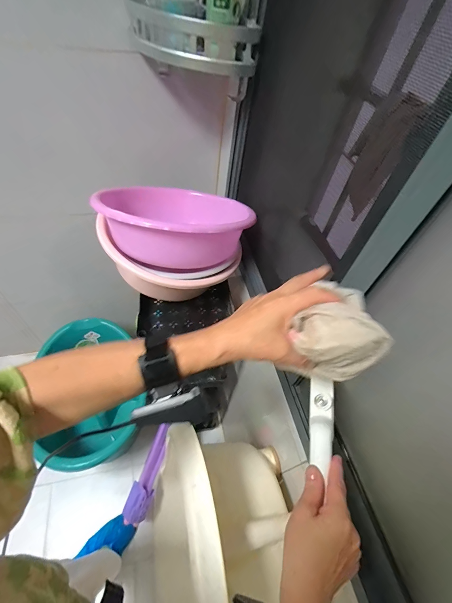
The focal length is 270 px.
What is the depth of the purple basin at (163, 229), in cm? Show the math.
Opposite edges: (95, 211), (253, 211)
Real size ≈ 35.2 cm
Apparent size = 253 - 95 = 158 px
Depth = focal length * real size / apparent size = 270 * 35.2 / 158 = 60.2 cm
